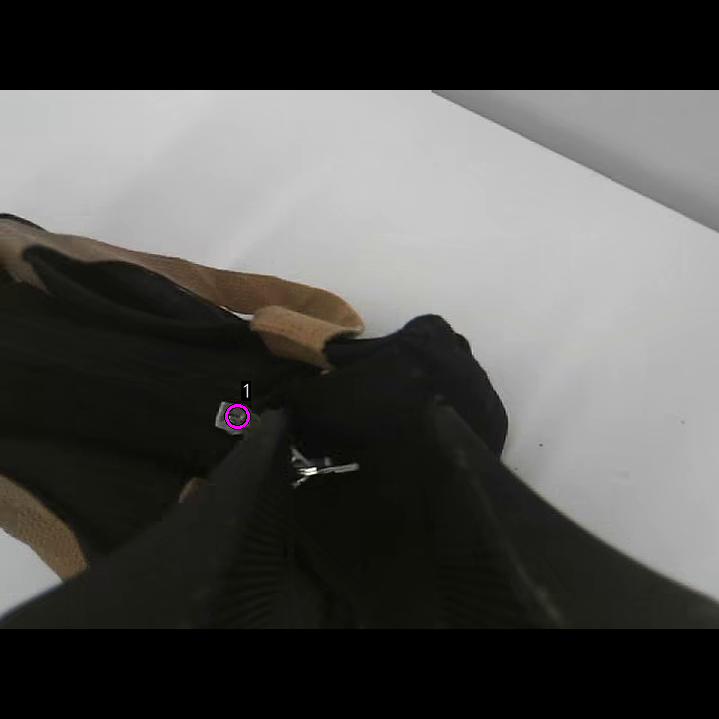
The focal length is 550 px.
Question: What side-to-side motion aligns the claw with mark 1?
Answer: left by 3.2 centimeters

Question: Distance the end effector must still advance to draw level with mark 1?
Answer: about 3.1 centimeters

